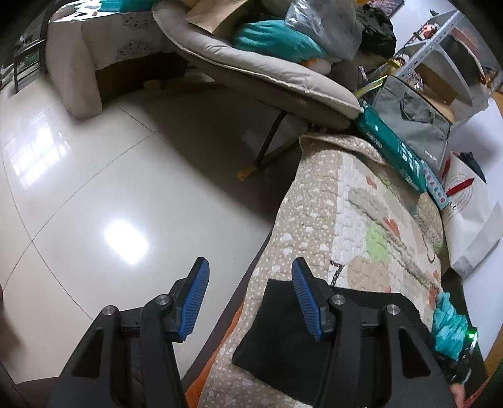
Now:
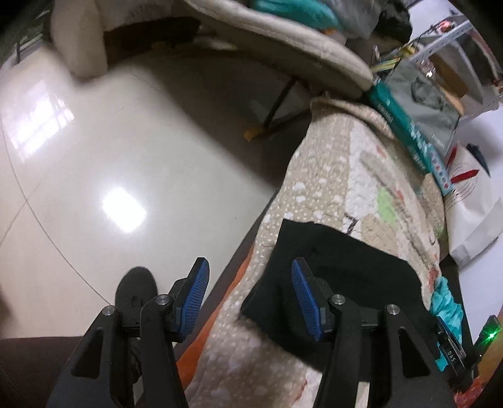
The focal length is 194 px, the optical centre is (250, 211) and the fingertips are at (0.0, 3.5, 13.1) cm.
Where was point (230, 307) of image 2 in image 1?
[225, 353]
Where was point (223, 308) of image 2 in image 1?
[219, 353]
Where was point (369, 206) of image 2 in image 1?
[357, 247]
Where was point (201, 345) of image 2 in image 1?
[202, 384]
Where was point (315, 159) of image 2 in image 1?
[302, 206]
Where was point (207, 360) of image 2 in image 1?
[207, 396]
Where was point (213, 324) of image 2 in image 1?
[211, 367]
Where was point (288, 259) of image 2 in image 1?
[272, 314]
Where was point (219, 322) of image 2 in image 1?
[216, 365]
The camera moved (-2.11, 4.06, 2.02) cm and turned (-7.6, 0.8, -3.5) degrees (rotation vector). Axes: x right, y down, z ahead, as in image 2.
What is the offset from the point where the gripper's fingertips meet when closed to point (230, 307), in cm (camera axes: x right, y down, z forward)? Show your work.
In image 1: (225, 353)
Lens distortion: too large to triangulate
Depth by eye ≈ 17.8 cm
Right of the camera ≈ -2.1 cm
Down from the camera ≈ 9.7 cm
From the fingertips = (right, down, depth) - fingertips = (-2.1, 9.7, 17.8) - (0.0, 3.5, 13.1) = (-2.1, 6.2, 4.7) cm
Between the fingers? no
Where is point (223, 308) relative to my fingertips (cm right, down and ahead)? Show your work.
In image 1: (219, 353)
Lens distortion: too large to triangulate
Depth by eye ≈ 17.8 cm
Right of the camera ≈ -2.8 cm
Down from the camera ≈ 9.9 cm
From the fingertips = (right, down, depth) - fingertips = (-2.8, 9.9, 17.8) - (0.0, 3.5, 13.1) = (-2.8, 6.4, 4.7) cm
Between the fingers? no
